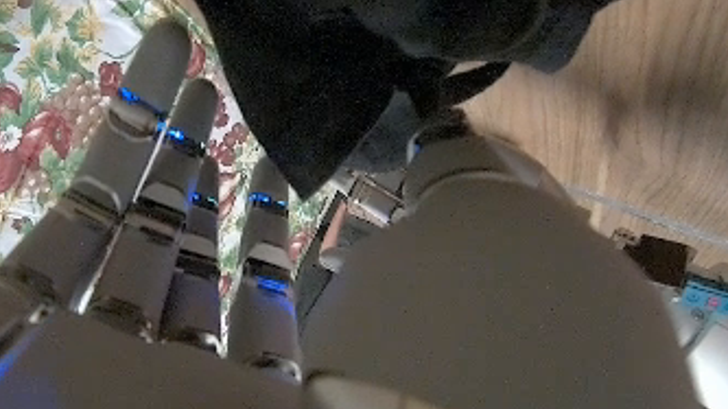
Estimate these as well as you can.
Give the depth of the spot at pixel (696, 27) relative to the camera.
[A] 17.5 cm
[B] 27.2 cm
[C] 11.2 cm
[D] 7.2 cm
-> [B] 27.2 cm
Please verify whether the lens is less than 82 cm from the spot at pixel (12, 206).
[A] Yes
[B] No
-> [A] Yes
Checking: how far is the spot at pixel (630, 108) from my camera right now?
[A] 76.5 cm
[B] 17.3 cm
[C] 36.4 cm
-> [C] 36.4 cm
So how far away from us is the spot at pixel (57, 134) in this picture?
[A] 31.8 cm
[B] 146.6 cm
[C] 52.9 cm
[D] 88.0 cm
-> [C] 52.9 cm
From where the camera sits, does the spot at pixel (547, 125) lie nearer than the spot at pixel (31, 200)?
[A] Yes
[B] No
-> [A] Yes
How far off is the spot at pixel (136, 20) from whoever took this picture?
[A] 56.0 cm
[B] 38.3 cm
-> [A] 56.0 cm
need distance the spot at pixel (696, 27) to the spot at pixel (57, 134)
[A] 96.9 cm
[B] 58.4 cm
-> [B] 58.4 cm
Compute the norm of the vector from the spot at pixel (31, 200) to the spot at pixel (630, 108).
[A] 116.1 cm
[B] 59.8 cm
[C] 30.8 cm
-> [B] 59.8 cm
